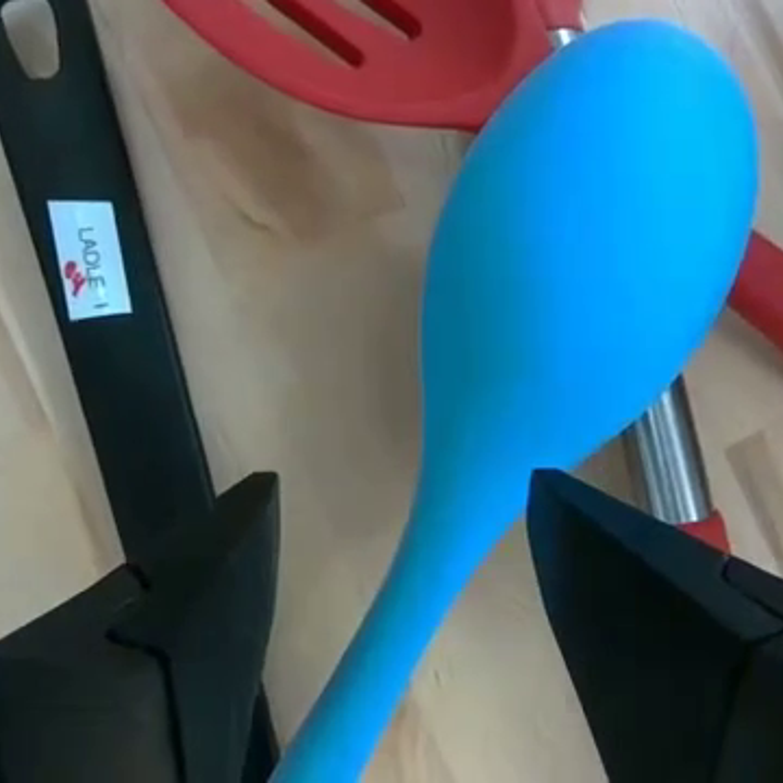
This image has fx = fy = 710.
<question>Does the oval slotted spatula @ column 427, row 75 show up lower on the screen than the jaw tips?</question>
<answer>no</answer>
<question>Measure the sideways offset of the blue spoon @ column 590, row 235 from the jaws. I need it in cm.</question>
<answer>right: 3 centimetres</answer>
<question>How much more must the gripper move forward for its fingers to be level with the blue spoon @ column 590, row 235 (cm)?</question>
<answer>2 centimetres</answer>
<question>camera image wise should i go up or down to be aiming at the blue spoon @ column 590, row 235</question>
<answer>up</answer>
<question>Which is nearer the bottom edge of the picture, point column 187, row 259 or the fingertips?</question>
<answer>the fingertips</answer>
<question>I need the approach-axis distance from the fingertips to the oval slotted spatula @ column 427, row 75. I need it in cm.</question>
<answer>5 centimetres</answer>
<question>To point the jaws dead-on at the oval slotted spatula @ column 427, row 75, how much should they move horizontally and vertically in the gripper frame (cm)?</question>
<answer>right: 0 centimetres, up: 6 centimetres</answer>
